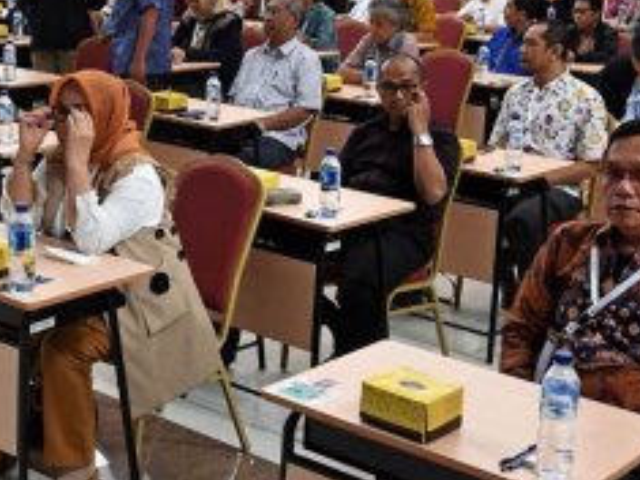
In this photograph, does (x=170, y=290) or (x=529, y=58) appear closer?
(x=170, y=290)

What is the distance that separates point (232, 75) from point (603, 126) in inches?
129

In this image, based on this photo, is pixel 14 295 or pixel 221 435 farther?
pixel 221 435

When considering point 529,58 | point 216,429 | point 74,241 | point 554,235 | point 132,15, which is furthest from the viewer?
point 132,15

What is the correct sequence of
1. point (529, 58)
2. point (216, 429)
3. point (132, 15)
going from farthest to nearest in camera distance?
point (132, 15) → point (529, 58) → point (216, 429)

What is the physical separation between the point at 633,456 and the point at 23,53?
8429 mm

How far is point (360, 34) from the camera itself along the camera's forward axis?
1079cm

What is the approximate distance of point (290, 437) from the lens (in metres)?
3.21

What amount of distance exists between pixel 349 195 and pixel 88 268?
154 centimetres

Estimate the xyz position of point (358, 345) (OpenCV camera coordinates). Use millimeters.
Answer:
(143, 404, 5469)

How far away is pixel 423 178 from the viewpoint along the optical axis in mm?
5500

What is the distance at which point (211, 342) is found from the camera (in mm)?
4518

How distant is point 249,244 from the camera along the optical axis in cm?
481

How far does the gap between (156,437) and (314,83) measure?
3.13 m

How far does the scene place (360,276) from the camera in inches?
212

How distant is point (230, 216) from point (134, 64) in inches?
140

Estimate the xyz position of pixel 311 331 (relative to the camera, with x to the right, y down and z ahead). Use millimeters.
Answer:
(-32, 331, 5143)

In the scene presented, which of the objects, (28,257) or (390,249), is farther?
(390,249)

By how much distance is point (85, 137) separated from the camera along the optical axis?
434 centimetres

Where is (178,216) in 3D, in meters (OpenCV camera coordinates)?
(-0.50, -0.08, 4.97)

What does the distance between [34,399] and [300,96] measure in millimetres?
3664

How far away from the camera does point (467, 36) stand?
12.0 m

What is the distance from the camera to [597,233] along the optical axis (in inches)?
145
